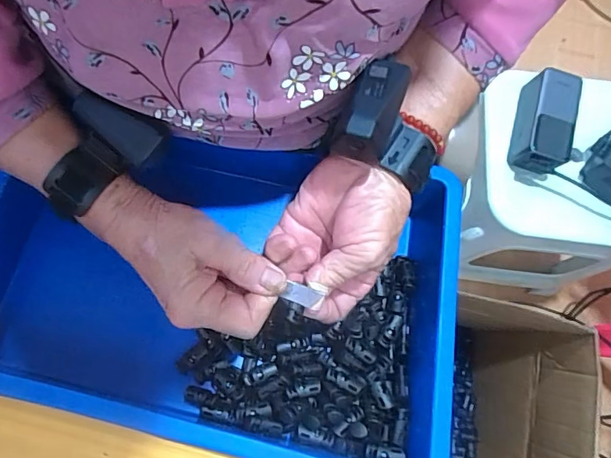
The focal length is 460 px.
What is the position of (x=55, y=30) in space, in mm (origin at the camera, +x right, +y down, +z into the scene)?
(-155, -124, 259)

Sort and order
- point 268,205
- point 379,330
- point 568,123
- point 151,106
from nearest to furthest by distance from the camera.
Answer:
point 151,106 < point 379,330 < point 268,205 < point 568,123

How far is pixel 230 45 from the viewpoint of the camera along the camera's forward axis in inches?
10.76

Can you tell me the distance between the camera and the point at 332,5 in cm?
25.4

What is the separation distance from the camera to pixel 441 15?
13.19 inches

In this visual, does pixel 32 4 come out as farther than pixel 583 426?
No

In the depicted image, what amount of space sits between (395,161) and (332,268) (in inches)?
3.31

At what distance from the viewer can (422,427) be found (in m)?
0.351

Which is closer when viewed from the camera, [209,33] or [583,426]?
[209,33]

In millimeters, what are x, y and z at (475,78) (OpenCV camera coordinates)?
(113, -104, 337)

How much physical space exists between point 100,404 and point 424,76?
32.3 cm

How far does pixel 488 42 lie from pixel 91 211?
293mm

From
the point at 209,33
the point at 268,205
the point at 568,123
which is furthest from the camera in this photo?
the point at 568,123

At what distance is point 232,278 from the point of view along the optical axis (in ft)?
1.020

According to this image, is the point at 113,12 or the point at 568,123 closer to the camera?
the point at 113,12

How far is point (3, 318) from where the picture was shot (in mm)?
353

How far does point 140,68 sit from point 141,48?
0.015m

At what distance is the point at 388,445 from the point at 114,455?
0.194 meters

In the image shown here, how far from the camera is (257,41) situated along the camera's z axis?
270 millimetres

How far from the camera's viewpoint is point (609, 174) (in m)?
0.663

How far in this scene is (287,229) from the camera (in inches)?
13.69

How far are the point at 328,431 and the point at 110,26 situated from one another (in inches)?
12.35

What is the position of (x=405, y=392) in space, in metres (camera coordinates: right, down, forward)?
(0.071, 0.122, 0.366)
